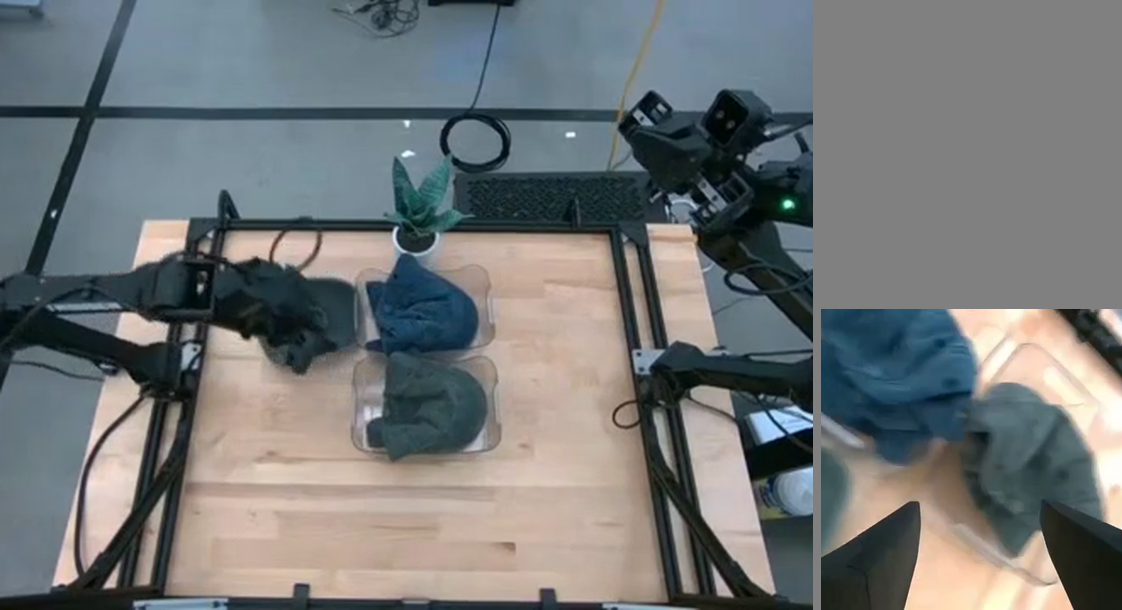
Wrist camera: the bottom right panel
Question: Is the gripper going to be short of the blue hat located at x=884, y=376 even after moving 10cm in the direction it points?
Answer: Yes.

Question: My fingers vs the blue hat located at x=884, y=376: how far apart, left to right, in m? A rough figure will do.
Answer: 0.07m to the left.

